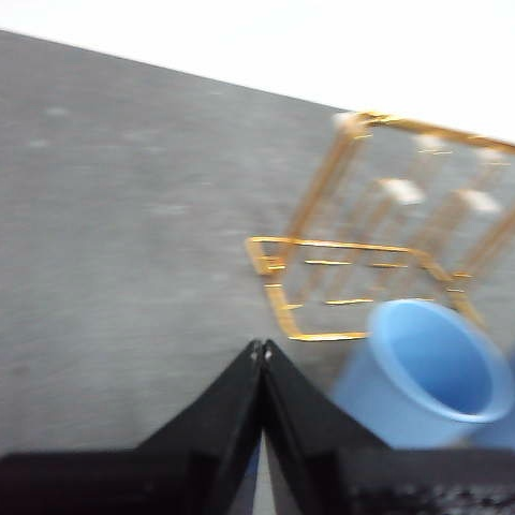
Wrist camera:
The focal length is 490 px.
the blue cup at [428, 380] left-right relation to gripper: right
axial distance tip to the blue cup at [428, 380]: 16 cm
